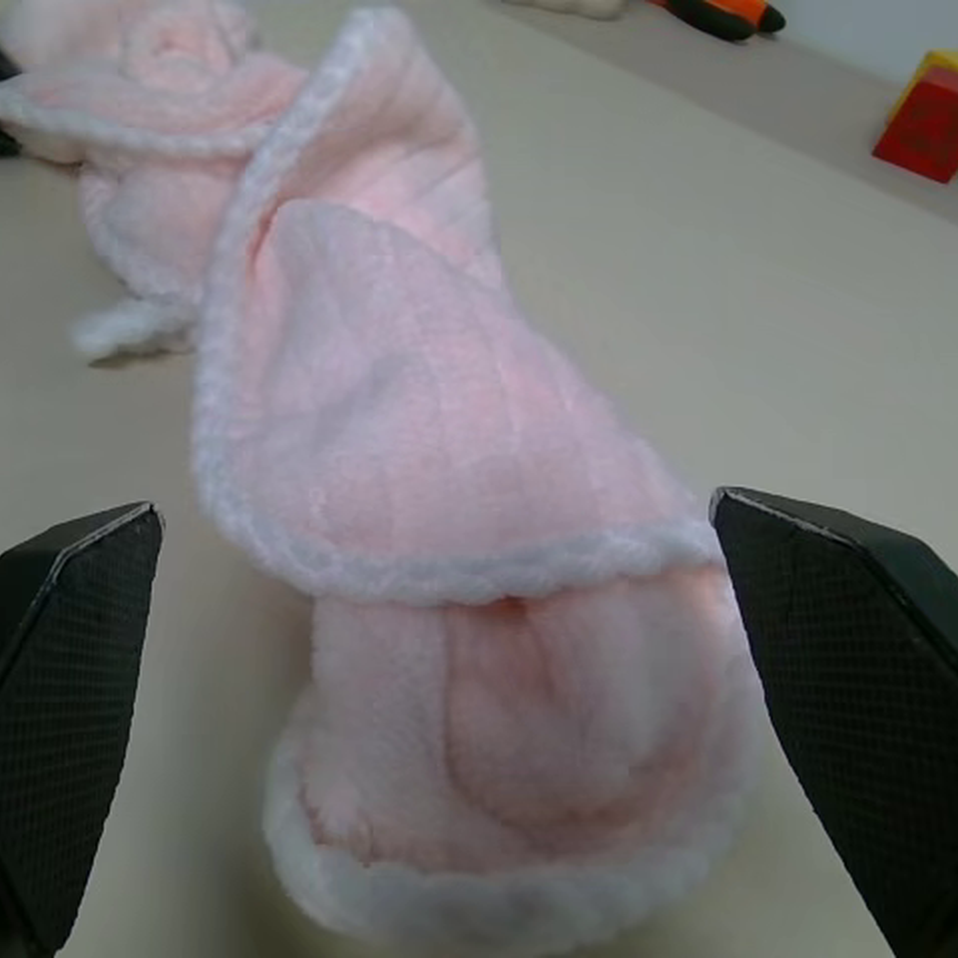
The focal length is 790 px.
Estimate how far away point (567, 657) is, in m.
0.13
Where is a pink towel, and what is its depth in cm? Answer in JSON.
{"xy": [513, 759], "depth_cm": 12.6}
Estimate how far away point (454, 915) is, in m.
0.11
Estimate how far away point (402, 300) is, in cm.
16.2
